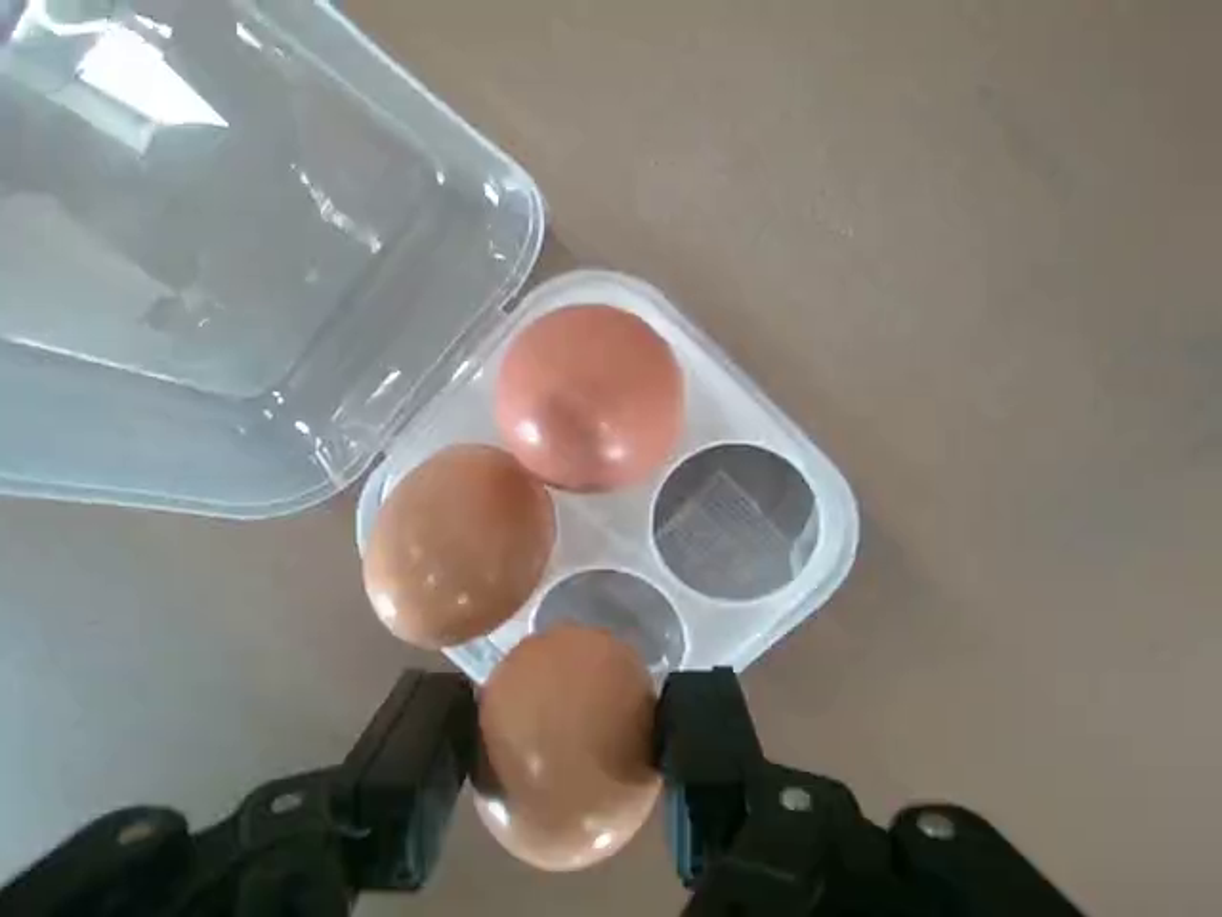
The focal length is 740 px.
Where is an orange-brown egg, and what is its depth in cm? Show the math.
Pixel: (564, 736)
Edges: (568, 625), (568, 870)
Size in pixels = 870 − 625 = 245 px
Physical size ≈ 4.2 cm
Distance from the camera = focal length × physical size / size in pixels = 740 × 4.2 / 245 = 12.7 cm
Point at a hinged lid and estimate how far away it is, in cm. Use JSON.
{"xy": [210, 285], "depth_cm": 16.0}
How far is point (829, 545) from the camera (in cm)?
17.9
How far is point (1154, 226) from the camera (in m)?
0.186
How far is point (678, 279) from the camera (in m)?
0.200
